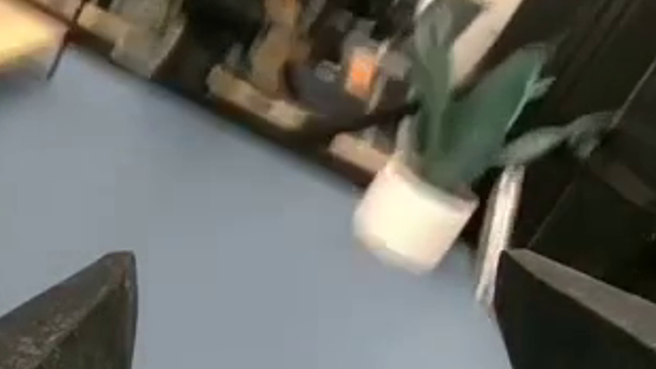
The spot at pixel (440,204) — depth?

About 644 millimetres.

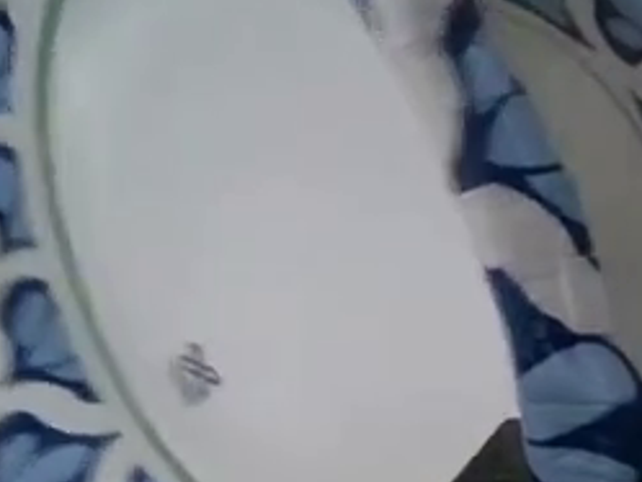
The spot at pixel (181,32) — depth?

About 164 millimetres.

